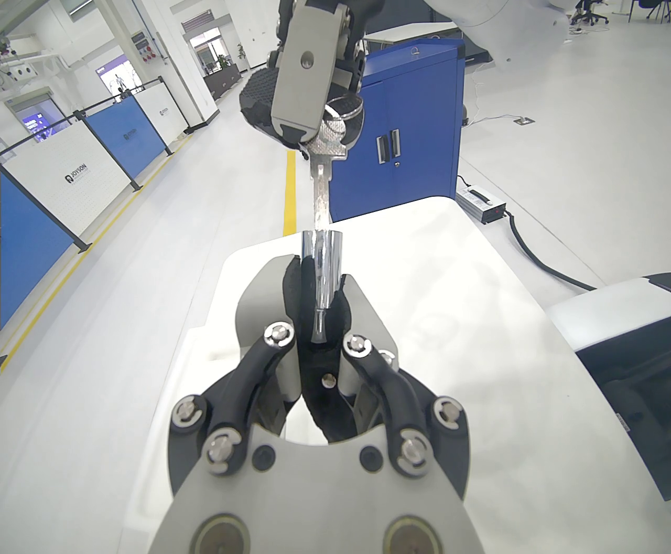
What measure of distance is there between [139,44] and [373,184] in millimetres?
5941

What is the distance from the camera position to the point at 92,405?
1.236 m

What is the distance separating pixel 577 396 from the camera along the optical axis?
0.276m

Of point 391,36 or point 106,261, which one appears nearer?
point 391,36

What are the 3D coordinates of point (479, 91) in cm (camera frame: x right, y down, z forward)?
(174.5, -209.0, 260.7)

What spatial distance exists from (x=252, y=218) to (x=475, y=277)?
187.4 centimetres

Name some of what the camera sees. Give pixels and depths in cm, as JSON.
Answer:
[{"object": "lock", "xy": [323, 261], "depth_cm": 10.8}, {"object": "silver key", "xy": [323, 173], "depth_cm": 11.6}]

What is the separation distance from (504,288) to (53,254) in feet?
12.297

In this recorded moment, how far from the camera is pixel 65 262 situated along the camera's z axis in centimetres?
257.4

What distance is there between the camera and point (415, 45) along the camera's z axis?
3.310 feet

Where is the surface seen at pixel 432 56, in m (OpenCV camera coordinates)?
(0.386, -0.778, 0.820)

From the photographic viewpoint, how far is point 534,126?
6.003ft

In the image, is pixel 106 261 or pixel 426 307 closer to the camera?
pixel 426 307

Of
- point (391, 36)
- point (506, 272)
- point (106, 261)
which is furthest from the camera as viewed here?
point (106, 261)

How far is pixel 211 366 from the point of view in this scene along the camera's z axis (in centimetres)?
42.2

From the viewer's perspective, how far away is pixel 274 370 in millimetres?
79

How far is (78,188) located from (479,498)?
4.194 m

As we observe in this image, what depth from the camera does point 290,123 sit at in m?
0.104
